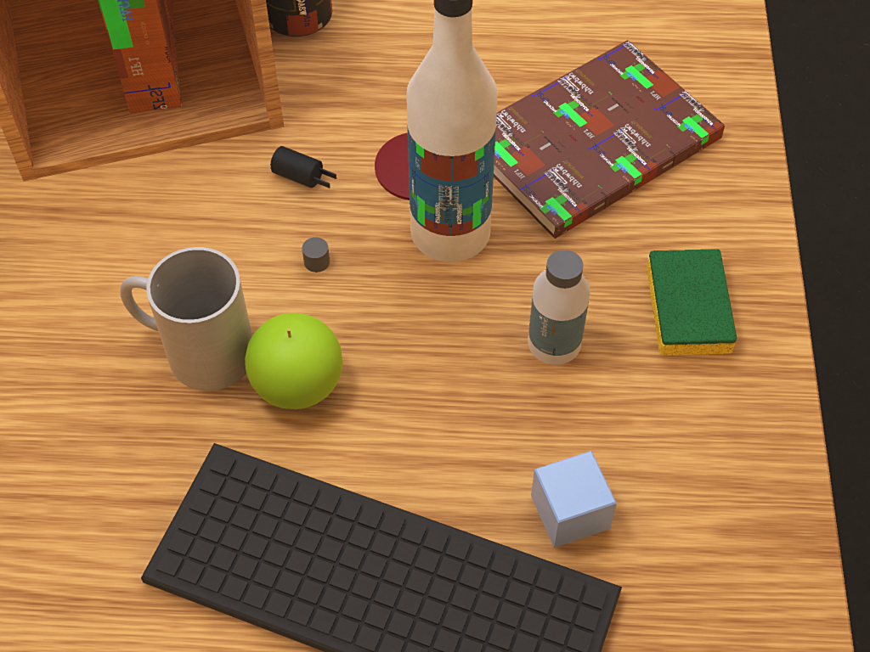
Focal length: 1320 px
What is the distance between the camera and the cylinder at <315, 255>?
Around 47.6 in
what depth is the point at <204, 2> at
Around 55.3 in
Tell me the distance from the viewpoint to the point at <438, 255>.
Around 48.2 in
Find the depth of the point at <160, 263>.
Around 43.2 in
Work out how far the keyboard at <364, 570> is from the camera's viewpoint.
Around 41.0 in
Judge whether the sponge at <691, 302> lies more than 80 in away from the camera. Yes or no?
No
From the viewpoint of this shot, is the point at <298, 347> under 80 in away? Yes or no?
Yes
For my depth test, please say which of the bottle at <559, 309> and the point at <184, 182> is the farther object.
The point at <184, 182>
